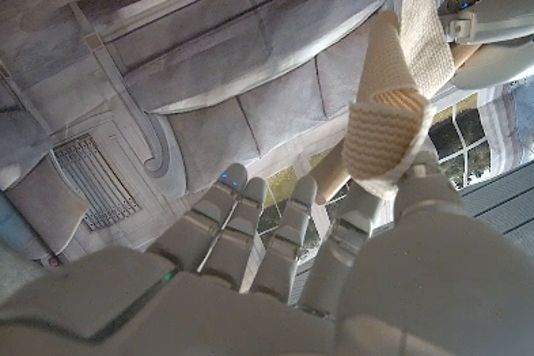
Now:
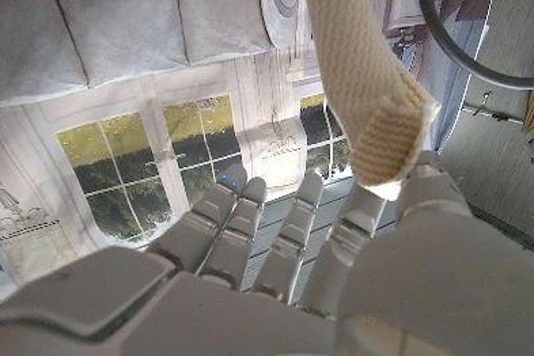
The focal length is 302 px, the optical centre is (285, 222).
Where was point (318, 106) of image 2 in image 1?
[446, 120]
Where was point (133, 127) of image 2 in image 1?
[289, 177]
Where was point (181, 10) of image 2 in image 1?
[320, 80]
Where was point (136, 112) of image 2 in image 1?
[290, 165]
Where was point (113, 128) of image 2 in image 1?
[275, 181]
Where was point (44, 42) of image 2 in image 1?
[234, 136]
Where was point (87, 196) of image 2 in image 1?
[260, 235]
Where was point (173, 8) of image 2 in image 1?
[313, 81]
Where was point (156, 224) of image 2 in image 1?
[309, 250]
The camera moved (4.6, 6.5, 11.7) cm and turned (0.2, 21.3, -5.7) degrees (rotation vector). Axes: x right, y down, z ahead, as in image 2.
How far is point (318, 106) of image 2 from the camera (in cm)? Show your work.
Match in image 1: (446, 120)
Lens distortion: small, but non-square pixels can throw off triangulation
Depth ≈ 82.8 cm
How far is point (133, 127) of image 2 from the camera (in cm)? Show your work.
Match in image 1: (289, 177)
Lens distortion: small, but non-square pixels can throw off triangulation
Depth ≈ 62.5 cm
